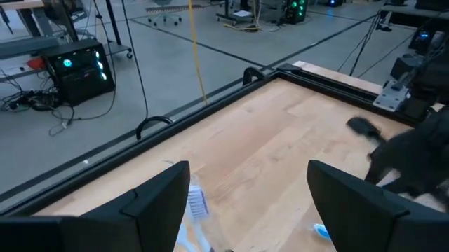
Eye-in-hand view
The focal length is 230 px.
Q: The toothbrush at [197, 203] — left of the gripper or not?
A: yes
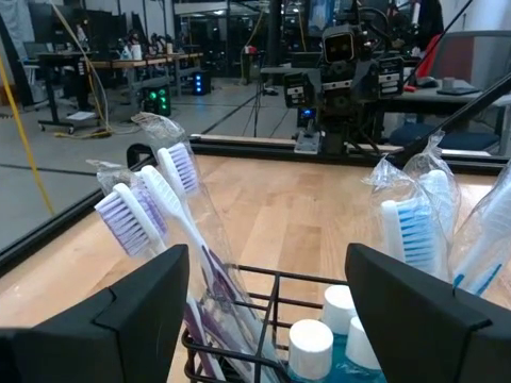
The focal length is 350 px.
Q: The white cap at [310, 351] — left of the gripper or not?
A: no
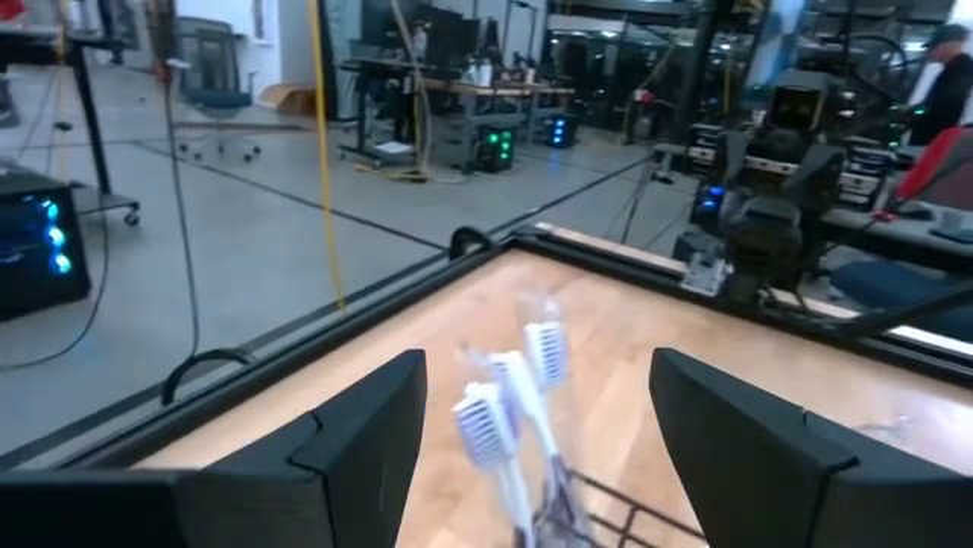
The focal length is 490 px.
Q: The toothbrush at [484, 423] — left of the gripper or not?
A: yes
